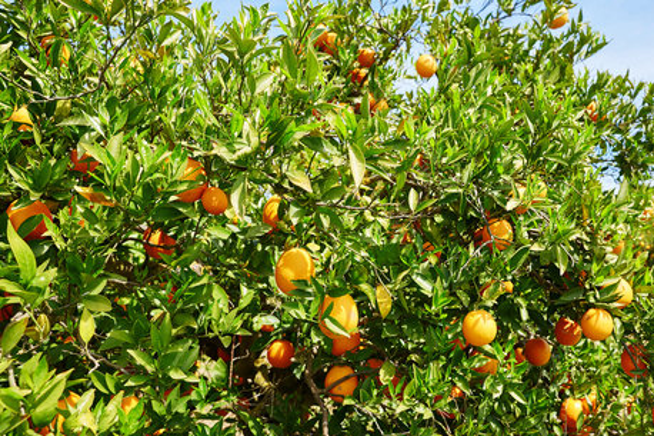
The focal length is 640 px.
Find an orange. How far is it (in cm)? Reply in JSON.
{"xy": [29, 213], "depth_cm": 104.6}
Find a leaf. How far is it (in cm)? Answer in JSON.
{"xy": [22, 255], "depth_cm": 92.4}
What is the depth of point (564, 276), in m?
1.184
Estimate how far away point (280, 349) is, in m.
1.252
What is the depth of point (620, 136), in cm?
156.9
